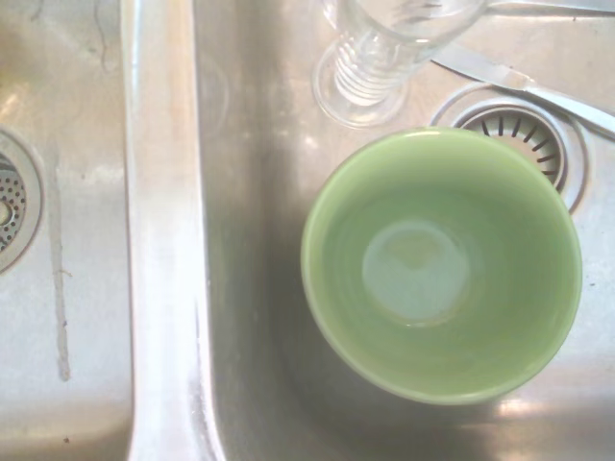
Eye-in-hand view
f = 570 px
Give the depth of the point at column 598, row 253 relative to the camera. 38.4 centimetres
How far from the camera would you say the point at column 96, row 161 is? 40.6 centimetres
Estimate the camera's range to the point at column 79, row 407. 39.6 centimetres
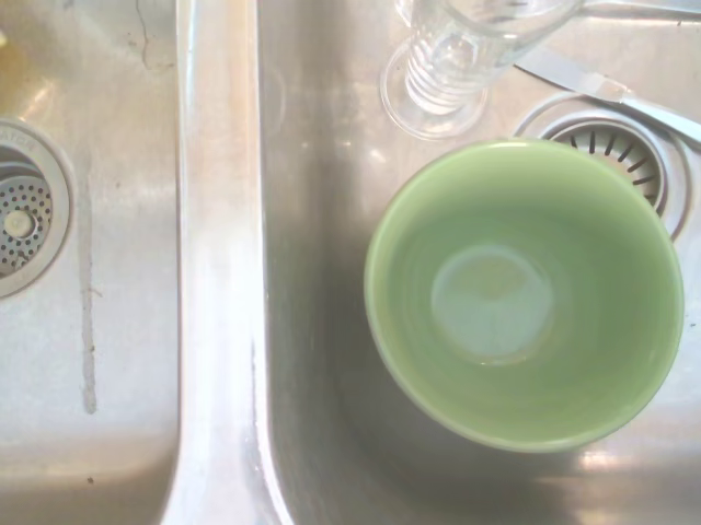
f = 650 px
Give the depth of the point at column 80, row 41 relative to the camera. 41.6 centimetres
How far from the camera would you say the point at column 481, row 348 is? 36.0 centimetres
Estimate the camera's range to the point at column 374, row 37. 40.5 centimetres
